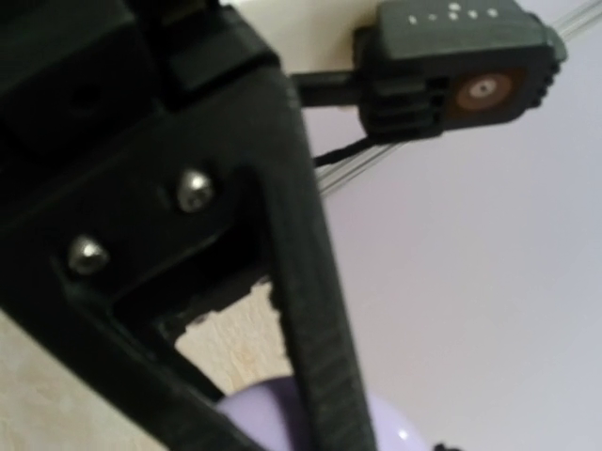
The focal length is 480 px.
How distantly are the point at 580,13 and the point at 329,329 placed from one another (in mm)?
894

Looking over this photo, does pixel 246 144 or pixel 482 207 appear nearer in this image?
pixel 246 144

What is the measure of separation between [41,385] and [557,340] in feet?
1.966

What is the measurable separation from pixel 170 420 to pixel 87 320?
0.021 m

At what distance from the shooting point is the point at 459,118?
0.126m

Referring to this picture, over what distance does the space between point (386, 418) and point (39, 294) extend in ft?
0.211

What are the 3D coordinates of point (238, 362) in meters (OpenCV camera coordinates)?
(-0.071, 0.168, 0.577)

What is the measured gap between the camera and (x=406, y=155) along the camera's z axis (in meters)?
0.841

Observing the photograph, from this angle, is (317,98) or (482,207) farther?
(482,207)

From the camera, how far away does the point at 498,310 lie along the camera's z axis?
0.645 metres

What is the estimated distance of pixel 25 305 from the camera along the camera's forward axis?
0.238ft

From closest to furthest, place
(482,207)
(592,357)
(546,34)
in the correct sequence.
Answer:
(546,34) → (592,357) → (482,207)

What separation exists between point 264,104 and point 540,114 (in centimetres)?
77.7

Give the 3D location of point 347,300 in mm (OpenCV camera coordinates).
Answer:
(85, 124, 790)

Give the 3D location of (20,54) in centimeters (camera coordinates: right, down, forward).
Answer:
(-4.3, -2.7, 6.6)

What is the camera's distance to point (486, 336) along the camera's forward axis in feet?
2.099

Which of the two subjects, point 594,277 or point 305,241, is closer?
point 305,241

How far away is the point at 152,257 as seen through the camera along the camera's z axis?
3.32 inches

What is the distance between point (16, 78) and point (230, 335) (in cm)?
55.7

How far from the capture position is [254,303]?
69.3 cm

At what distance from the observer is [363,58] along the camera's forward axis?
110 millimetres

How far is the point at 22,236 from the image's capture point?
73 mm

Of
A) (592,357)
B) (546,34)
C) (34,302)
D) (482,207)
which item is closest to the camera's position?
(34,302)
